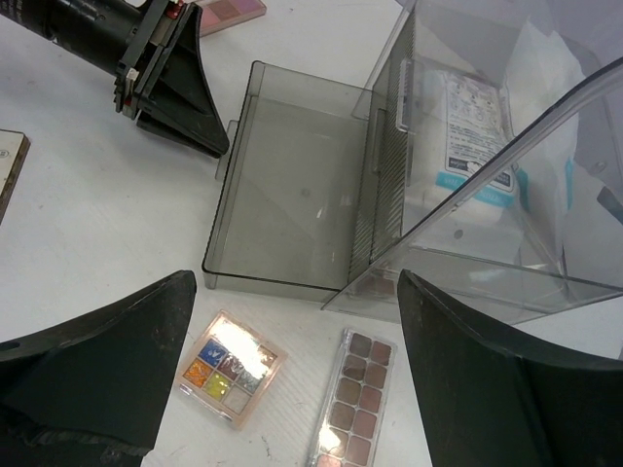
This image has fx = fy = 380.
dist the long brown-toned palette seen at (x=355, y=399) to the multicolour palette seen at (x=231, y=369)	4.4 inches.
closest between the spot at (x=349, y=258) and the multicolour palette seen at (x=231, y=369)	The multicolour palette seen at (x=231, y=369).
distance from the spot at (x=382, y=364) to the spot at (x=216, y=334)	6.0 inches.
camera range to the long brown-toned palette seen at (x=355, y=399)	13.1 inches.
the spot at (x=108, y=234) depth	13.4 inches.
